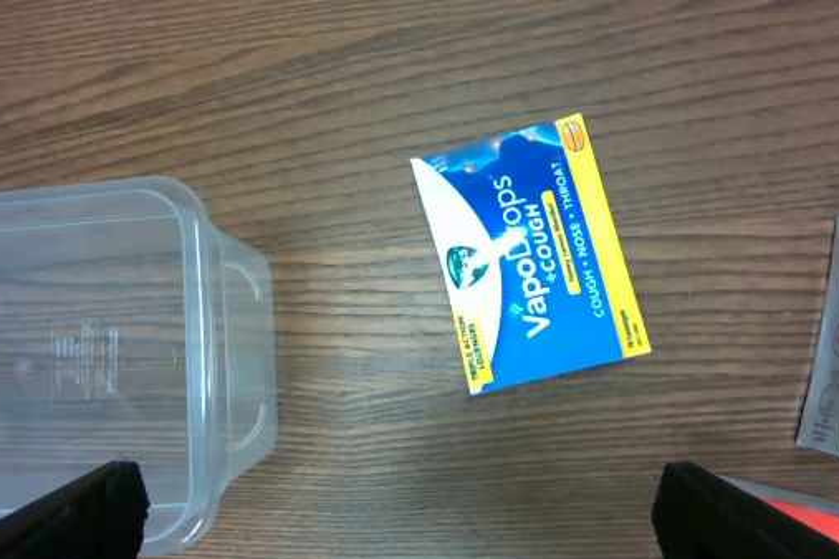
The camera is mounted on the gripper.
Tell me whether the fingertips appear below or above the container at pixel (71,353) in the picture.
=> below
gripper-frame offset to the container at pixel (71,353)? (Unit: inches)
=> left by 7.1 in, then down by 3.3 in, then forward by 7.3 in
